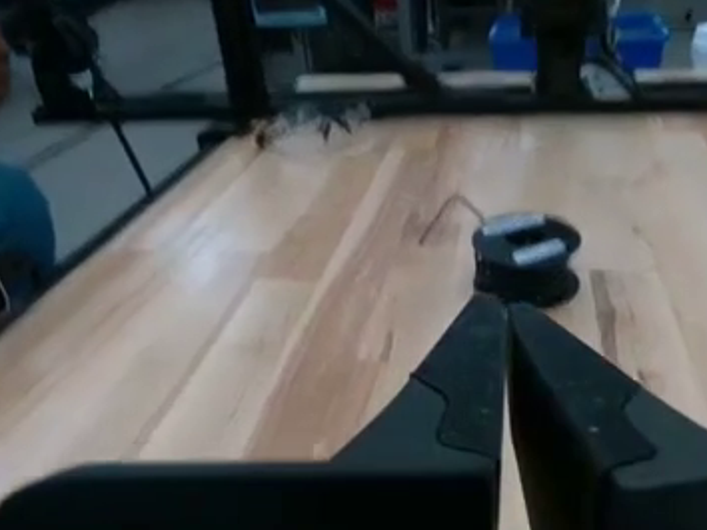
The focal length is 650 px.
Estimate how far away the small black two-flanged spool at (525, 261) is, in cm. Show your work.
Actual span ≈ 5.4 cm
Edge pixels: (476, 261), (568, 261)
Span in pixels = 568 − 476 = 92 px
Distance from the camera = focal length × actual span / span in pixels = 650 × 5.4 / 92 = 38.2 cm
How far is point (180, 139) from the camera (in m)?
0.764
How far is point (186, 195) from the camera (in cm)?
57.3
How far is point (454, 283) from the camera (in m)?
0.421
